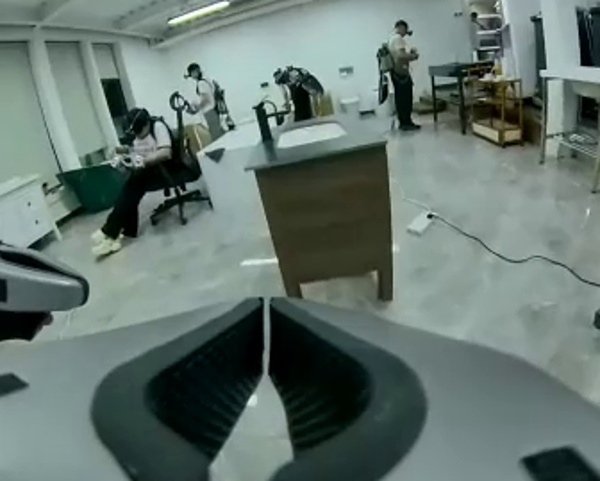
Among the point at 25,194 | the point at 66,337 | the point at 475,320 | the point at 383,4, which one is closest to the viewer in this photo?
the point at 475,320

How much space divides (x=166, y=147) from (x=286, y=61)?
11.210 feet

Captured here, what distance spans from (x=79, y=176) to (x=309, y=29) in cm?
442.0

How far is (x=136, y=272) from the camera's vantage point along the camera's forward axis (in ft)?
5.775

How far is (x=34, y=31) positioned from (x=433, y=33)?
648.2 centimetres

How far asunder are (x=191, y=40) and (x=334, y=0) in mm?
2851

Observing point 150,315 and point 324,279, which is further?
point 150,315

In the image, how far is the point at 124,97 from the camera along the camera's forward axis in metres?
3.778

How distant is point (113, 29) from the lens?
286.0cm

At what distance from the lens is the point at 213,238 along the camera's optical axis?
2006 millimetres

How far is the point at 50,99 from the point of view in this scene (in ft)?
7.820

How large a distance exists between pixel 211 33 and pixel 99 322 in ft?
16.594

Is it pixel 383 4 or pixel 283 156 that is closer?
pixel 283 156

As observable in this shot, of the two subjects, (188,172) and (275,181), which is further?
(188,172)

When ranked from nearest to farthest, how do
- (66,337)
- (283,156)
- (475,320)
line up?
(283,156) < (475,320) < (66,337)

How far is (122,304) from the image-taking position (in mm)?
1487

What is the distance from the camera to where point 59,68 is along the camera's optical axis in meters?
2.491

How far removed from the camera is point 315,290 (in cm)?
140.0

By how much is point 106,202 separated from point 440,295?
3.599 meters

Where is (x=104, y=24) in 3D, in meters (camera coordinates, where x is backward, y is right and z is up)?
(-2.705, -3.123, 3.280)

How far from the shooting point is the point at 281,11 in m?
3.673

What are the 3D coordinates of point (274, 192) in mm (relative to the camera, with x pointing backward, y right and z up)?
(-922, -89, 164)

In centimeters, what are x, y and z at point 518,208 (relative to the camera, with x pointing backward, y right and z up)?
(-154.0, 142.5, 13.1)
